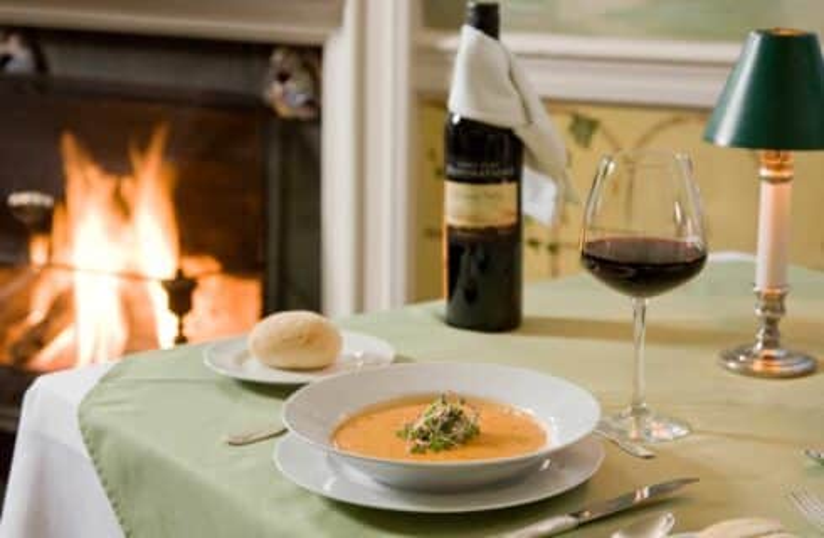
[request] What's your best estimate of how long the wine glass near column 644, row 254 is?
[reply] 0.23m
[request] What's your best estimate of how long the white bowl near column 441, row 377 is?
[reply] 0.24m
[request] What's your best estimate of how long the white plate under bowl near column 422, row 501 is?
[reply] 0.22m
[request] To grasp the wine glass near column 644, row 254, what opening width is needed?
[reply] 0.10m
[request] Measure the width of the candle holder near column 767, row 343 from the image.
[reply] 0.08m
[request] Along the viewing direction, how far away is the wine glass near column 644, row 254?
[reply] 1.78m
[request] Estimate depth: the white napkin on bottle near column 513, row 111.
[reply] 2.06m
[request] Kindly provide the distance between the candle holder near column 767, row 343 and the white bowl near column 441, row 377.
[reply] 0.36m
